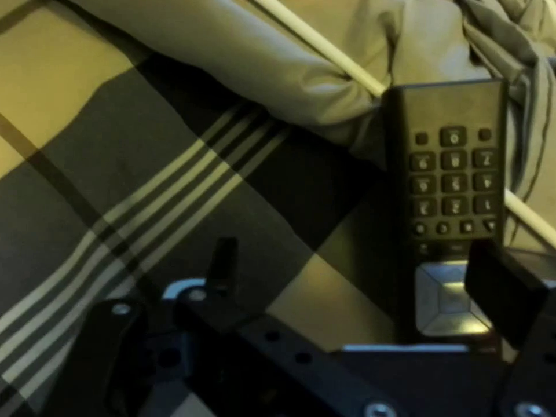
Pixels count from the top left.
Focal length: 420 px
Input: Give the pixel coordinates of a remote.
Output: column 454, row 168
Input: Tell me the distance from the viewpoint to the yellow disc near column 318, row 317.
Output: not in the image
